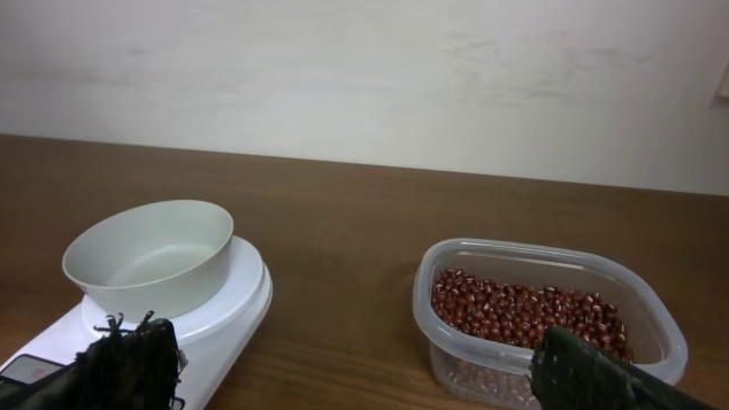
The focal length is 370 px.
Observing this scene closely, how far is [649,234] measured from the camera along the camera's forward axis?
0.458 metres

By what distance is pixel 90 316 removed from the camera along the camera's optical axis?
284 mm

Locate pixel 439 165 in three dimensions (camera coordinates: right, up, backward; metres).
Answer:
(0.124, 0.064, -0.616)

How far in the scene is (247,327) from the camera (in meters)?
0.293

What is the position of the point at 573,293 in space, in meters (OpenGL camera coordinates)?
(0.164, -0.069, -0.292)

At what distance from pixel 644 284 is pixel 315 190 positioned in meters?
0.407

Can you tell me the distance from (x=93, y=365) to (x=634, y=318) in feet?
1.012

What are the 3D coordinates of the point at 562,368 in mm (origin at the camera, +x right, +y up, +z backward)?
(43, -36, -81)

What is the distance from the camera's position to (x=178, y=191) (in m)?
0.549

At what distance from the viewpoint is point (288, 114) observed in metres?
0.628

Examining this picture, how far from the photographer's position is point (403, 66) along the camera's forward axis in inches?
21.87

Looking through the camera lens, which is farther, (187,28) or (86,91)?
(86,91)

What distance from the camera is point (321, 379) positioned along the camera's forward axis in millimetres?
279

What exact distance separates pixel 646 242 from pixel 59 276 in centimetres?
65.6

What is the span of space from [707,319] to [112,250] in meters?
0.528

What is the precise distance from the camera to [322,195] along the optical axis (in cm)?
53.8

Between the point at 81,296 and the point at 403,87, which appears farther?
the point at 403,87

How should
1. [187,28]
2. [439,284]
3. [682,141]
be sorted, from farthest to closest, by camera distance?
[187,28], [682,141], [439,284]

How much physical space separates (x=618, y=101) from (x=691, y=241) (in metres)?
0.206

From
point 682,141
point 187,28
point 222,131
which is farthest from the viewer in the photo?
point 222,131

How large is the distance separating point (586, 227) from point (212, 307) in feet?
1.446

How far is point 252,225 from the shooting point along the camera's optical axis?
0.468 metres

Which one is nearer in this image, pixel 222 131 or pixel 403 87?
pixel 403 87
